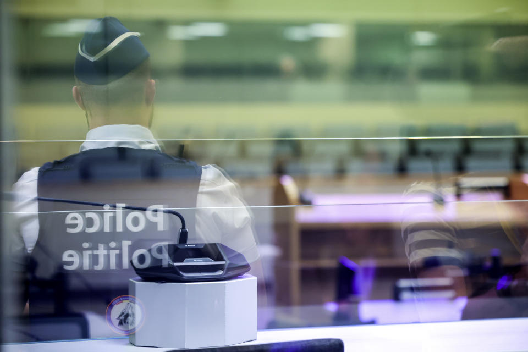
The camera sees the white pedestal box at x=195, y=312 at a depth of 1.30 meters.
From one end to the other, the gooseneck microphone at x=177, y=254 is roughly 0.48 meters.
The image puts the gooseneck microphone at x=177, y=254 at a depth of 1.35 meters.
